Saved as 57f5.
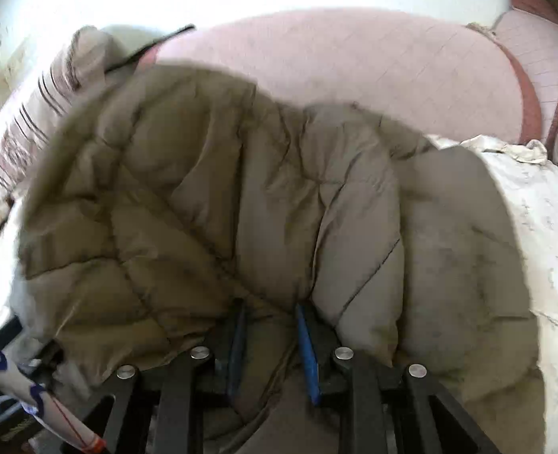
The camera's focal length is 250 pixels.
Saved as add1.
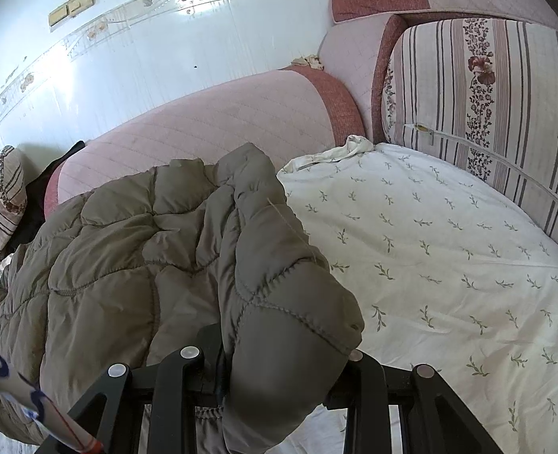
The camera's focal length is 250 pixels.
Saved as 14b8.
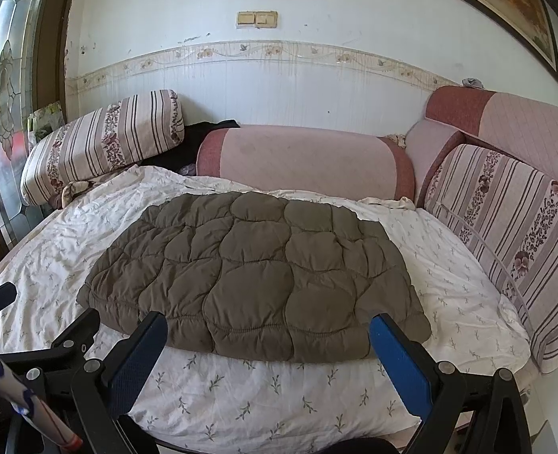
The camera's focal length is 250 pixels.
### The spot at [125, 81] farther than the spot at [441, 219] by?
Approx. 6.8 inches.

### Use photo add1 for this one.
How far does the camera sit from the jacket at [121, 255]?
Approx. 6.6 inches.

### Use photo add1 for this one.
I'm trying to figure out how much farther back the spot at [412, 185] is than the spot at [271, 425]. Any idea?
Approx. 11.8 inches.

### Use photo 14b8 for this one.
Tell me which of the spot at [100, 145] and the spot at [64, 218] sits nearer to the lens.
The spot at [64, 218].

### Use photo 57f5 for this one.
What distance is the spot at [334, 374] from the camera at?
Approx. 2.5 inches.

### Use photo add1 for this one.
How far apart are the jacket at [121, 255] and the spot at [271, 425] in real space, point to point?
Approx. 6.6 inches.

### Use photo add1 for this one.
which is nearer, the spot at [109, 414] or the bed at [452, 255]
The spot at [109, 414].

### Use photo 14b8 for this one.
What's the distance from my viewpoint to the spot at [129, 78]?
Approx. 35.3 inches.

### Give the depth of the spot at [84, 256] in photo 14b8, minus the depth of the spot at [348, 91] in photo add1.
-3.9 inches.

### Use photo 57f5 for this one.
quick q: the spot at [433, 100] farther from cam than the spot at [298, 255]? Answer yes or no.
Yes.

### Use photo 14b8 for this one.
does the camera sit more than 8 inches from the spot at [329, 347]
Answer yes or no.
Yes.

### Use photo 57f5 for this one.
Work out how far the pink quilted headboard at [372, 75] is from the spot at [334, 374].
Approx. 13.3 inches.

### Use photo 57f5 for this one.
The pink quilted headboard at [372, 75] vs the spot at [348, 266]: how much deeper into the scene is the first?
Approx. 6.6 inches.

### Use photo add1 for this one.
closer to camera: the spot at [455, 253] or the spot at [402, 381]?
The spot at [402, 381].

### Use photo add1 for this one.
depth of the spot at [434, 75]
Approx. 13.4 inches.

